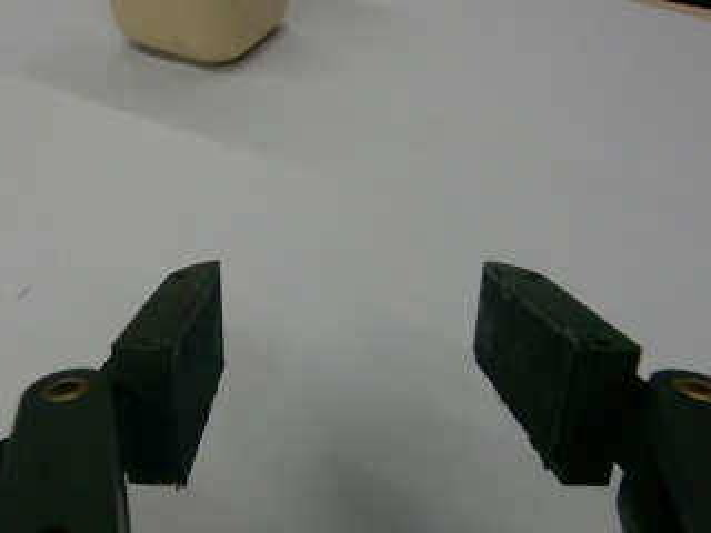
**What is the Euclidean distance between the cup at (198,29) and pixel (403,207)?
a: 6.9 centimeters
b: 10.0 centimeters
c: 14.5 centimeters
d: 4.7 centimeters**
c

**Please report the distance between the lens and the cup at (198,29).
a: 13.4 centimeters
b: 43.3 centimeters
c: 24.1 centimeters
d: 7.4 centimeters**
c

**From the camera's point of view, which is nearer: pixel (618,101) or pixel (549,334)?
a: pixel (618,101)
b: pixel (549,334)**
b

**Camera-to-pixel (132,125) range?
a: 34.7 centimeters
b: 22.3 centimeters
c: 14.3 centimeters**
b

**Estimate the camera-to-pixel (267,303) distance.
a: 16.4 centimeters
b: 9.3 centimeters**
a

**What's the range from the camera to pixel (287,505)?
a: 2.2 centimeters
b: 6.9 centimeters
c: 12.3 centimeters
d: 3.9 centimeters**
c

